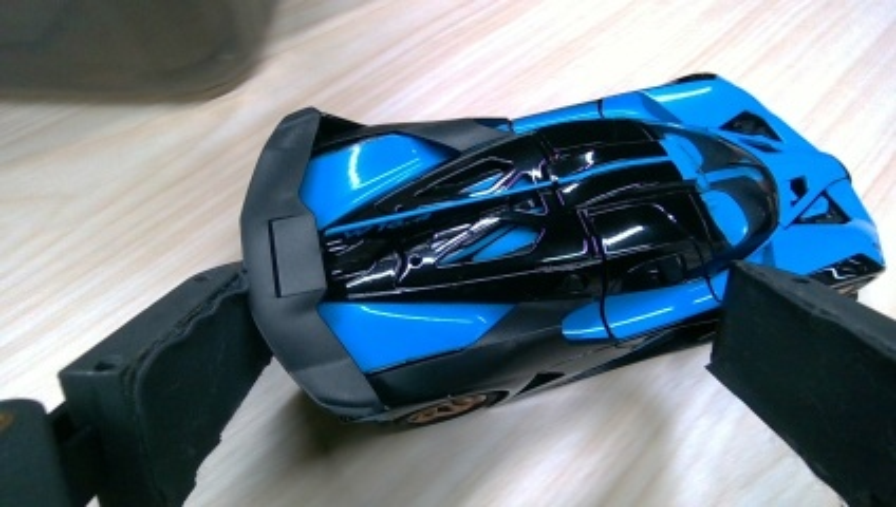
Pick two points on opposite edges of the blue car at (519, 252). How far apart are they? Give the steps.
Physical size ≈ 12.3 cm
Edges: (250, 277), (871, 221)
Size in the image = √((871 - 250)² + (277 - 221)²) = 624 px
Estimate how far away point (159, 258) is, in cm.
12.3
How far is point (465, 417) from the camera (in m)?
0.105
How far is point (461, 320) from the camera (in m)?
0.077
